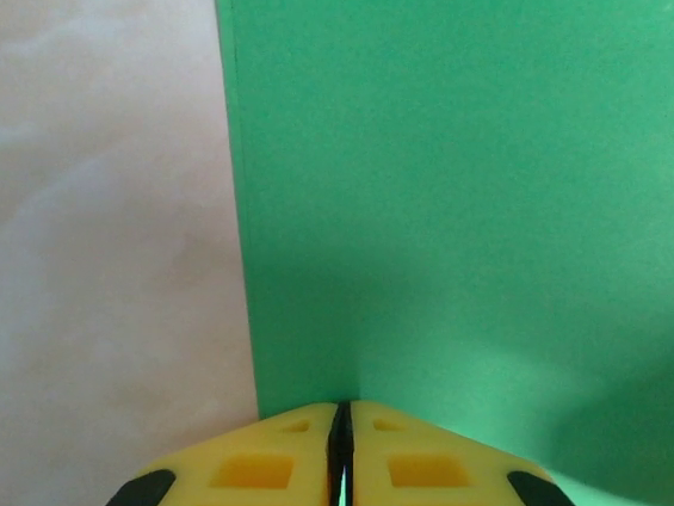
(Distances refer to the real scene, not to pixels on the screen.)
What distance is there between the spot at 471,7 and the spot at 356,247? 0.04 meters
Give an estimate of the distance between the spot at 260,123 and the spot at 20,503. 0.07 meters
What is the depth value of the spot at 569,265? 0.09 meters
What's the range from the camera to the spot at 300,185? 0.07 meters
